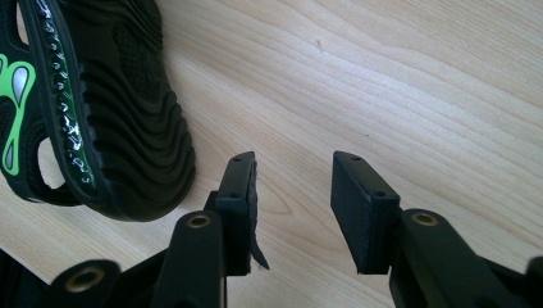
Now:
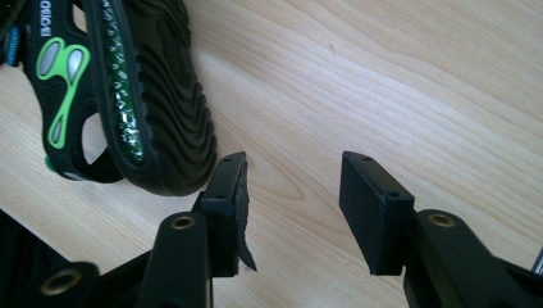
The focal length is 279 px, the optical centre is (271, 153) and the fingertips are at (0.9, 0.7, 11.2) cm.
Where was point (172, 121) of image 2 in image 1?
[130, 142]
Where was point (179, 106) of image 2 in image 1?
[141, 123]
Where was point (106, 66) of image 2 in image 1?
[51, 85]
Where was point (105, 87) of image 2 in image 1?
[51, 110]
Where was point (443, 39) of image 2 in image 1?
[446, 27]
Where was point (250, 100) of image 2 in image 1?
[230, 107]
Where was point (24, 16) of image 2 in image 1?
out of view
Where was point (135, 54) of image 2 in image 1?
[79, 71]
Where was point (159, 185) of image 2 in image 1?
[119, 213]
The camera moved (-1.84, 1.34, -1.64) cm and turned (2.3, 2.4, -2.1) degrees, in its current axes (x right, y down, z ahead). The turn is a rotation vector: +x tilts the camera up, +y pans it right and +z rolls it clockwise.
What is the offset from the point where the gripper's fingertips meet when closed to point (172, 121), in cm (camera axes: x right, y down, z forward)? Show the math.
In image 1: (130, 142)
Lens distortion: small
With the camera's turn undone = (130, 142) rotated by (-2.3, -2.4, 2.1) degrees = (115, 148)
Shift in x = 115 - 172 = -57 px
Pixels from centre = 115 - 271 = -156 px
Depth = (focal length * move right - pixels from centre * move ahead) / shift = (279 * (-1.84) - (-156) * (-1.64)) / (-57) = (-513.36 - 255.84) / (-57) = -769.2 / (-57) = 13.5 cm
Right of the camera = (x - centre x) * depth / focal length = (172 - 271) * 13.5 / 279 = -4.8 cm
Down from the camera = (y - centre y) * depth / focal length = (121 - 153) * 13.5 / 279 = -1.5 cm
From the fingertips = (right, down, depth) - fingertips = (-4.8, -1.5, 13.5) - (0.9, 0.7, 11.2) = (-5.7, -2.2, 2.3) cm
Between the fingers? no
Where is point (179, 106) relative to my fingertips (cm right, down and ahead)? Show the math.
In image 1: (141, 123)
Lens distortion: small
With the camera's turn undone = (141, 123) rotated by (-2.3, -2.4, 2.1) degrees = (128, 129)
Shift in x = 128 - 179 = -51 px
Pixels from centre = 128 - 271 = -143 px
Depth = (focal length * move right - pixels from centre * move ahead) / shift = (279 * (-1.84) - (-143) * (-1.64)) / (-51) = (-513.36 - 234.52) / (-51) = -747.88 / (-51) = 14.7 cm
Right of the camera = (x - centre x) * depth / focal length = (179 - 271) * 14.7 / 279 = -4.8 cm
Down from the camera = (y - centre y) * depth / focal length = (106 - 153) * 14.7 / 279 = -2.5 cm
From the fingertips = (right, down, depth) - fingertips = (-4.8, -2.5, 14.7) - (0.9, 0.7, 11.2) = (-5.7, -3.2, 3.5) cm
Between the fingers? no
